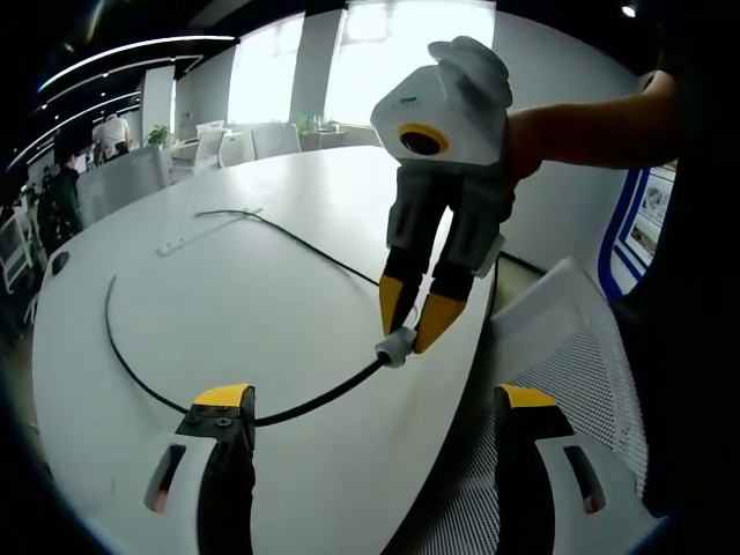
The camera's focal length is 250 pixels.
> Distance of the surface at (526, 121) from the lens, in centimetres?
about 13.7cm
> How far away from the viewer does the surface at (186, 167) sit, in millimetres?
about 1881mm
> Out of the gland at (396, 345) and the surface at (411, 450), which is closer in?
the gland at (396, 345)
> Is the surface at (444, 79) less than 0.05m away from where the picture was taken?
nope
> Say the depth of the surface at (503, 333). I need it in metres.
about 0.336m
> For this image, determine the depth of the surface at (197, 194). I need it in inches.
about 25.2in
